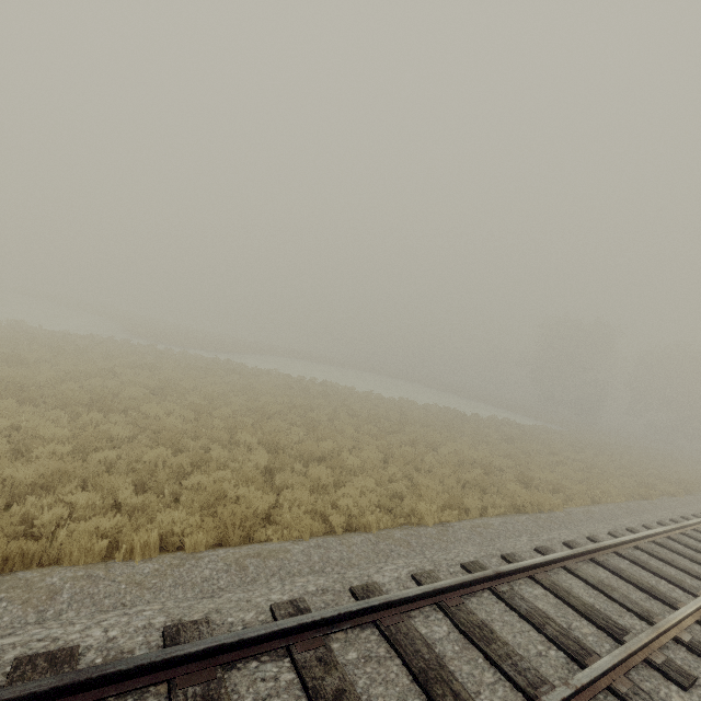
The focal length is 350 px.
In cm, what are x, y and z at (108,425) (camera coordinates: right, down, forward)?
(-600, 186, 871)

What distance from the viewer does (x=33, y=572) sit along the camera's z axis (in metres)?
4.02

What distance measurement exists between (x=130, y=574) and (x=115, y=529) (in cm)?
163

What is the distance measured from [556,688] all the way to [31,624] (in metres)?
5.13

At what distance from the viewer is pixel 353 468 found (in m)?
10.0

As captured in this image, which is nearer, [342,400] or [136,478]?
[136,478]

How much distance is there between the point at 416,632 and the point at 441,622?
0.52 metres

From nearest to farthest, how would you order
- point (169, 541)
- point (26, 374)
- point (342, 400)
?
point (169, 541) < point (26, 374) < point (342, 400)

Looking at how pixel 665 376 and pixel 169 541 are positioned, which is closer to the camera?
pixel 169 541

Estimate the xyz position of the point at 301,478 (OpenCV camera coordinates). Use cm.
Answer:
(-119, 312, 858)

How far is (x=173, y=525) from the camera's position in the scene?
5.68 meters

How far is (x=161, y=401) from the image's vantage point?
1239 cm

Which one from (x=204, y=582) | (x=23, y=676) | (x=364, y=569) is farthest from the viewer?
(x=364, y=569)

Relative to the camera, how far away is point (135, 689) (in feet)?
9.12

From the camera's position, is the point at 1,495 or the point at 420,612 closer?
the point at 420,612

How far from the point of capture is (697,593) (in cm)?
646

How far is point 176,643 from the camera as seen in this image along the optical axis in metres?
3.24

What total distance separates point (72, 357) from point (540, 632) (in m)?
18.6

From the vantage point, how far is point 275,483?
8.22 meters

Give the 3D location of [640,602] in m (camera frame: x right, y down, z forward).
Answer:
(4.72, 4.11, 5.71)
